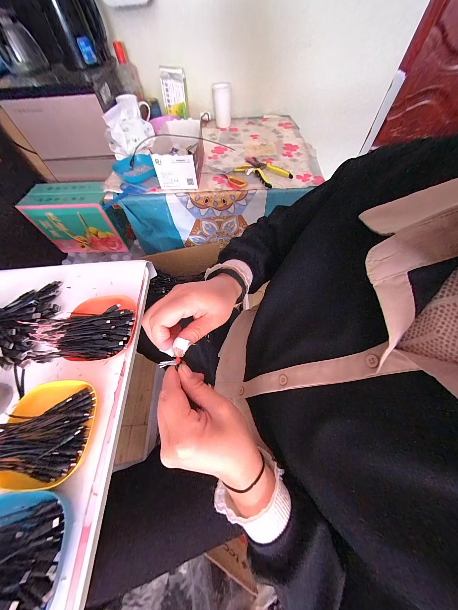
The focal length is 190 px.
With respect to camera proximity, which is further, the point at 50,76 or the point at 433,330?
the point at 50,76

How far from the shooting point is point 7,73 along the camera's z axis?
65.7 cm

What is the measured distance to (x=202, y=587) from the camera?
43.9 cm

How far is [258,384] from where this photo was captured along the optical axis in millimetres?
264

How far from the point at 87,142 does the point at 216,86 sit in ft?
1.854

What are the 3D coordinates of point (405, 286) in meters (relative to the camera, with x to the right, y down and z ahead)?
(0.132, -0.014, 0.145)

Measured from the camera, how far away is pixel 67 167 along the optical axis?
0.762 meters

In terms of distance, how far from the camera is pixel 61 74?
646 mm

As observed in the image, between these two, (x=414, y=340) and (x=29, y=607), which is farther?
(x=29, y=607)

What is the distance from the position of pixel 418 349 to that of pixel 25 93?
1068mm

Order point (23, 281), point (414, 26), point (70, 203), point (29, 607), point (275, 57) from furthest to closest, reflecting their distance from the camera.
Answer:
point (414, 26) > point (70, 203) > point (275, 57) > point (23, 281) > point (29, 607)

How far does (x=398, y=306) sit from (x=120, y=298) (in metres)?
0.452

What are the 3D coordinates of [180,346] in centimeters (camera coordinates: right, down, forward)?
(-5.0, 4.3, 20.0)

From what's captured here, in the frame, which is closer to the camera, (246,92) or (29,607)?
(29,607)

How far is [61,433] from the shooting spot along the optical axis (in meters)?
0.296

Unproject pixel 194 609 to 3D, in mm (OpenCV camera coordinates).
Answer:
(-73, 638, 405)

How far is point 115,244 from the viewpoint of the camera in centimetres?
87.4

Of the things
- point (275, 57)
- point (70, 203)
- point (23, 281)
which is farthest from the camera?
point (70, 203)

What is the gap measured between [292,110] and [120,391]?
134.7 centimetres

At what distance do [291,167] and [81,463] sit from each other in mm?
921

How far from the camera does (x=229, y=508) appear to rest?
0.202 meters

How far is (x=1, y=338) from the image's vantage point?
0.391 metres

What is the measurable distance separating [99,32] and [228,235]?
0.729 m
